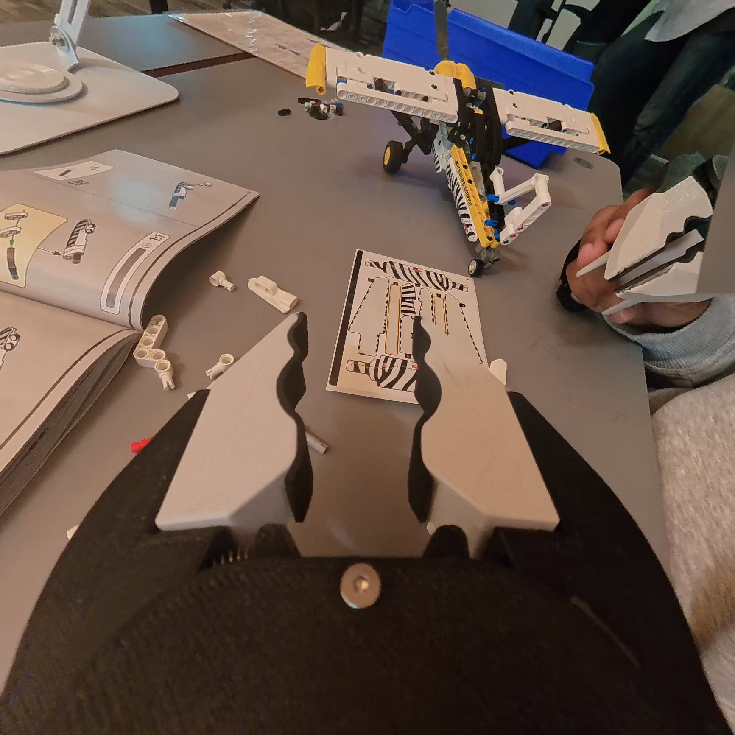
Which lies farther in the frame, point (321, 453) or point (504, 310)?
point (504, 310)

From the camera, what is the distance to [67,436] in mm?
157

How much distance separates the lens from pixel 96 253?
181 millimetres

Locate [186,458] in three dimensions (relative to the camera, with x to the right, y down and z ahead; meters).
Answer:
(-0.039, 0.019, 0.075)

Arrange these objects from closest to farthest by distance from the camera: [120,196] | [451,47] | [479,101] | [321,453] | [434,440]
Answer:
[434,440] < [321,453] < [120,196] < [479,101] < [451,47]

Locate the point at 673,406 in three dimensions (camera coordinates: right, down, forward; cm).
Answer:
(23.0, 2.8, 25.9)

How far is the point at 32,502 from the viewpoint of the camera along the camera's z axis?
0.14 metres

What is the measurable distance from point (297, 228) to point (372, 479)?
0.692 ft

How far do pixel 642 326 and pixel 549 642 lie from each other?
0.32 metres

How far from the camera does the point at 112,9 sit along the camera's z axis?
231.0 centimetres

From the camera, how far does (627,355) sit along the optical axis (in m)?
0.28

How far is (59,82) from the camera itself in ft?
0.99

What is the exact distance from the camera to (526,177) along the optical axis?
453 mm

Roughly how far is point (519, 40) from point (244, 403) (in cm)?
74.2

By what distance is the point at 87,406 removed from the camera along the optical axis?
16.3 centimetres

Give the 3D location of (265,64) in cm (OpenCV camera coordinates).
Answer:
(-15.1, -44.7, 48.2)

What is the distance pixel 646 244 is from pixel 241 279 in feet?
0.76

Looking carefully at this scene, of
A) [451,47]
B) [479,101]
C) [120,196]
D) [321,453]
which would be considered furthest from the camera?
[451,47]

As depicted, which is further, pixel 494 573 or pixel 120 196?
pixel 120 196

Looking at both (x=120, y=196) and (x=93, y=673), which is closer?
(x=93, y=673)

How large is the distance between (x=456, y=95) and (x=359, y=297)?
20.3 centimetres

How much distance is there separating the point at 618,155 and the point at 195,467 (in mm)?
2318

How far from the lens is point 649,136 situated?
1.53 metres
